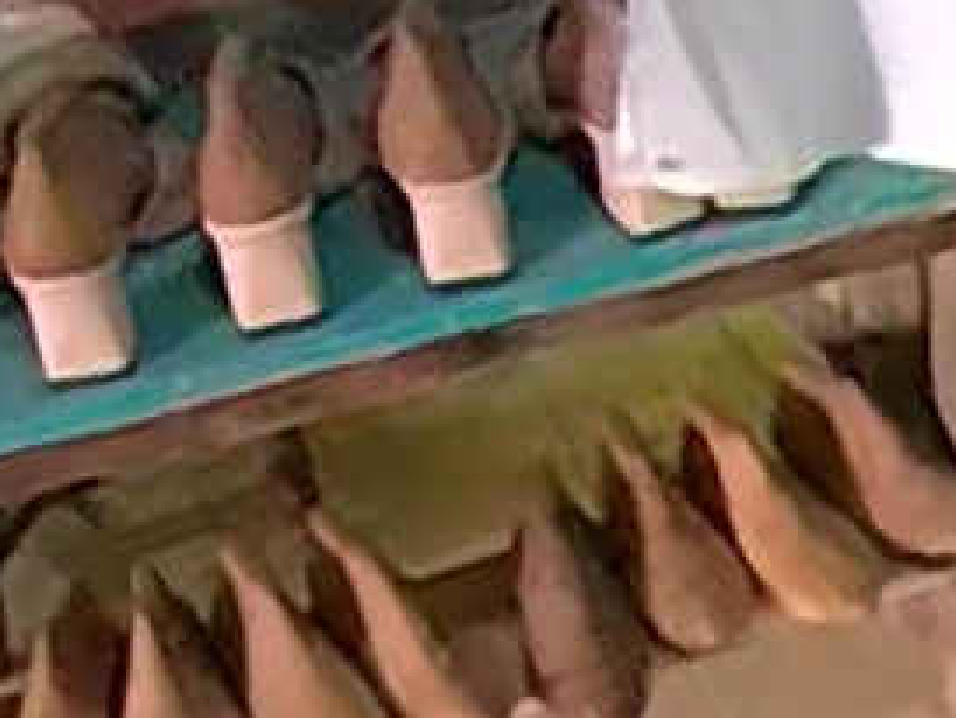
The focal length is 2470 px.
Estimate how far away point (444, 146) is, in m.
1.29
